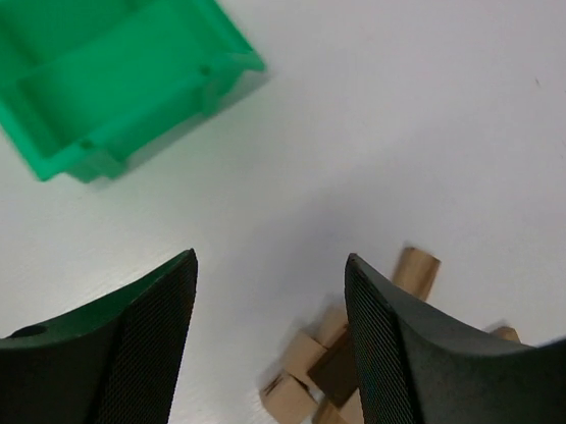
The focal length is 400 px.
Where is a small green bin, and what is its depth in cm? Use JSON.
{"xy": [89, 59], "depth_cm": 32.7}
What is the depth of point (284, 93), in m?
0.351
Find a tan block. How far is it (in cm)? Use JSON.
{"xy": [289, 403], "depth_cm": 28.9}
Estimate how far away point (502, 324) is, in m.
0.354
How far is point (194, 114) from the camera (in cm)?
33.2
